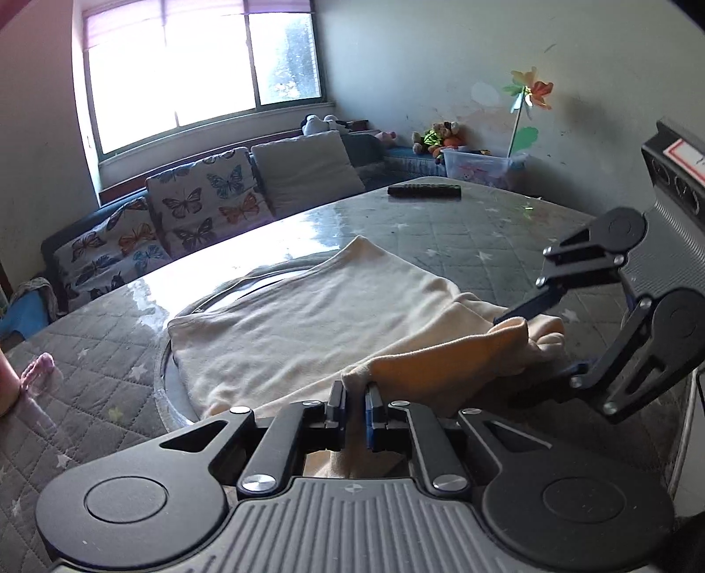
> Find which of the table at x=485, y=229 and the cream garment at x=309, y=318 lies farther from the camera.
The table.
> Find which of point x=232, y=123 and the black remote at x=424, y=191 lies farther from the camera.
Point x=232, y=123.
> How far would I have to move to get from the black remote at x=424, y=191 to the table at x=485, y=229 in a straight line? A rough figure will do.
Around 23 centimeters, point to point.
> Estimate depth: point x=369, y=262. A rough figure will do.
Its depth is about 41 centimeters.
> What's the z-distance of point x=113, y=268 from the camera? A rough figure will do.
Looks like 123 centimeters.
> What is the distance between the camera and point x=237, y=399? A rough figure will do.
Roughly 24 centimeters.
